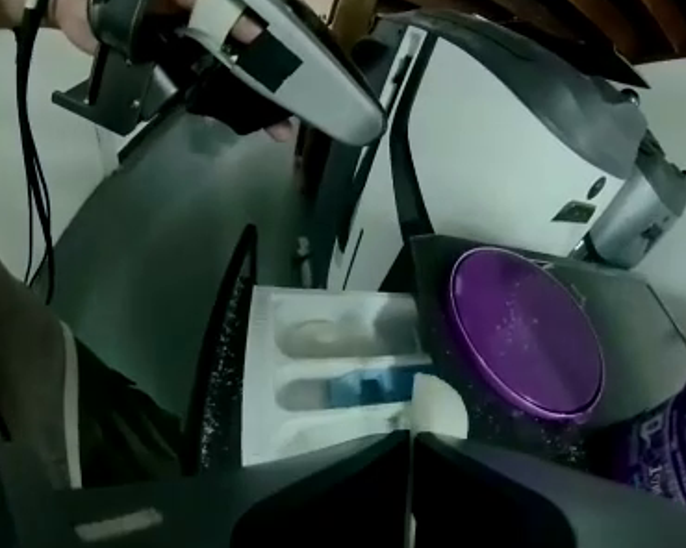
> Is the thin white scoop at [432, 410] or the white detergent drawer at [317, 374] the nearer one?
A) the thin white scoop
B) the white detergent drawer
A) the thin white scoop
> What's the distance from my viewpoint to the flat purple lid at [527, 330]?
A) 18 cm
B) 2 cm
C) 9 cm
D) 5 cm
A) 18 cm
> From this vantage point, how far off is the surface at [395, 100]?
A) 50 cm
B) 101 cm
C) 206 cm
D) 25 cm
A) 50 cm
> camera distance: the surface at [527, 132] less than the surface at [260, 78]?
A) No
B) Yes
A) No
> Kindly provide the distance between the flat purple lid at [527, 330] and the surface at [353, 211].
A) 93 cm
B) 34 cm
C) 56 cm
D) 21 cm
C) 56 cm
